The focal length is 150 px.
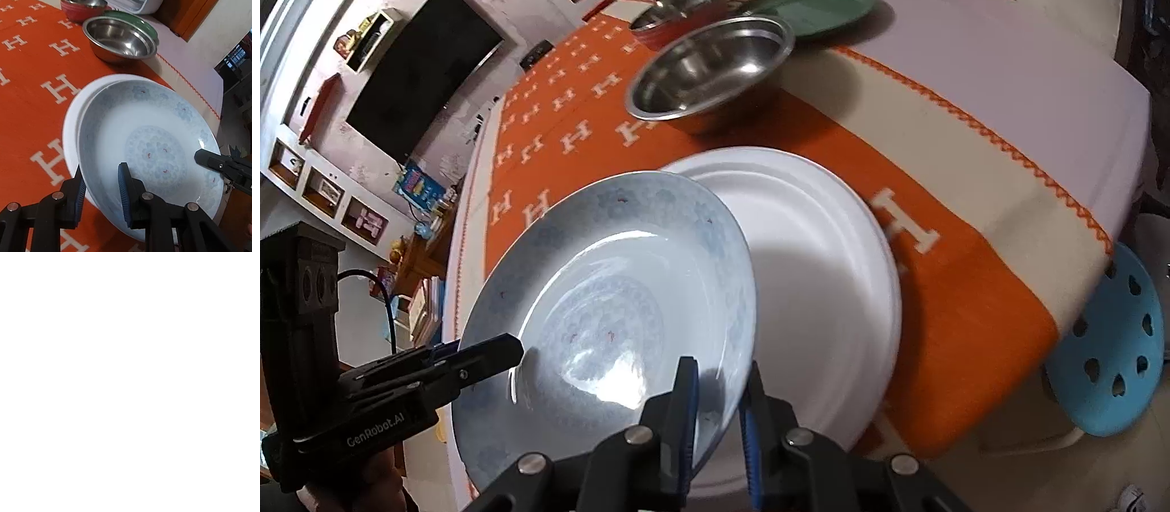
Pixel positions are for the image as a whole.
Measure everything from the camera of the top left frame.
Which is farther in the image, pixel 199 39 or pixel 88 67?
pixel 199 39

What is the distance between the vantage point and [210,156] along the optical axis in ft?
0.536

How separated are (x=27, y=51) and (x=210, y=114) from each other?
0.433m

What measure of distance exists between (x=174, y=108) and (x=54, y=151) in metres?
0.166

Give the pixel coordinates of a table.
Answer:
(183, 45)

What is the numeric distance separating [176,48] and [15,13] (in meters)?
0.513

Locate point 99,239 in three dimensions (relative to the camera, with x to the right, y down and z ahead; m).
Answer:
(-0.026, 0.139, 0.143)

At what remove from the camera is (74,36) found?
0.276 m

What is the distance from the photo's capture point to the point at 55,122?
0.184 meters

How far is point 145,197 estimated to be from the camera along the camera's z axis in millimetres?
77

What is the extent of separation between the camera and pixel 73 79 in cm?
22.5

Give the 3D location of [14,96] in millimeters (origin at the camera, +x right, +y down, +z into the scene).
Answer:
(-161, -46, 173)

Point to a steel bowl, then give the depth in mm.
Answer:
(120, 40), 308 mm

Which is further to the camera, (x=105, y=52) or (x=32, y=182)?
(x=105, y=52)

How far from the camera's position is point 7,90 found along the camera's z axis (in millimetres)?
171

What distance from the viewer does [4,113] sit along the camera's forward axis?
15.8 cm

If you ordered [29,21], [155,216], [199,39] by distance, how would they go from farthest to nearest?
[199,39], [29,21], [155,216]

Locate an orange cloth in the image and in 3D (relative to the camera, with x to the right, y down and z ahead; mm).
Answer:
[4,67], at (-204, -107, 183)

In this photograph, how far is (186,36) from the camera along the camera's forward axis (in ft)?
1.686

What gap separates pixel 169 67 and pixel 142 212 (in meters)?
0.355
